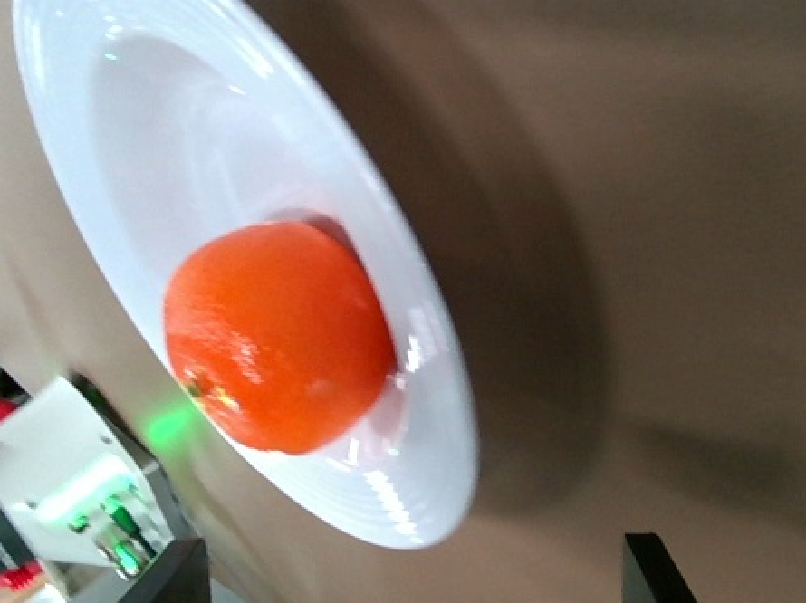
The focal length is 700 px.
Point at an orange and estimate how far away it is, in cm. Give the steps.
Pixel: (272, 315)
Edge pixels: (226, 236), (329, 441)
Span in pixels = sqrt((329 - 226)^2 + (441 - 236)^2) = 229 px
Actual span: about 7.0 cm
Depth = focal length * actual span / span in pixels = 700 * 7.0 / 229 = 21.4 cm
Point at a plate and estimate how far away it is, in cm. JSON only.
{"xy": [189, 129], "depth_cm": 24.3}
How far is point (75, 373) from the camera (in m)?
0.708
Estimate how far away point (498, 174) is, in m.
0.173
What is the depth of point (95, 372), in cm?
63.2
